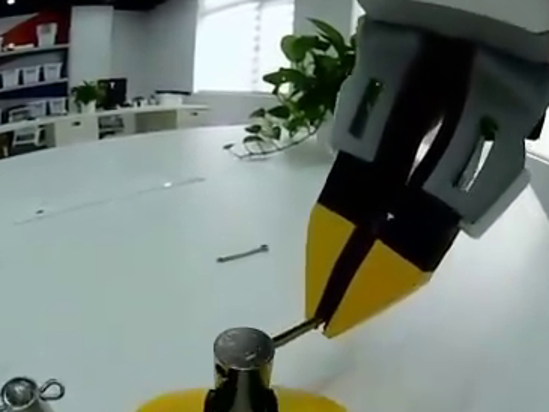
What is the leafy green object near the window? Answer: It is a plant with broad green leaves.
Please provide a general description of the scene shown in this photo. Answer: A gripper with yellow tips holds a thin metal piece against a shiny metal cylinder above a white table. Another small metal piece lies on the table, and a metal part with a ring is visible at the lower left. A leafy green plant, a bright window and shelves appear in the background.
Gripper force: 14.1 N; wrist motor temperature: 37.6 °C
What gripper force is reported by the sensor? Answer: 14.1 N
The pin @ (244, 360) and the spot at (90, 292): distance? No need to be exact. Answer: Roughly 0.17 meters
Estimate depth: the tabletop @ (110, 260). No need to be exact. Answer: Roughly 0.25 meters
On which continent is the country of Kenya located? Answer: Africa
